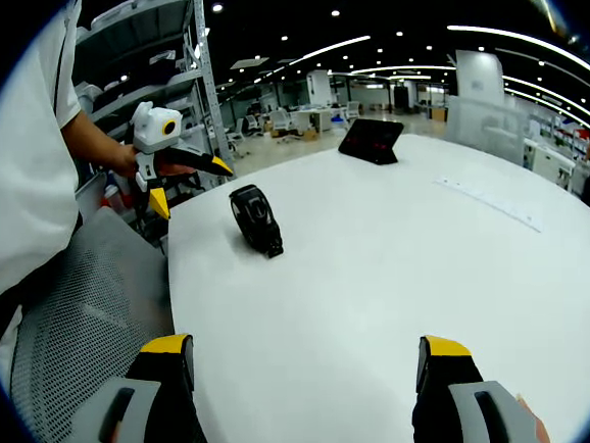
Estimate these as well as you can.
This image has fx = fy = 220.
In camera coordinates, the surface at (483, 155) has a depth of 560mm.
From the lens, the surface at (136, 279) is about 246mm away.
The real-world distance between the surface at (293, 57) and the surface at (136, 279) is approximately 6099mm.
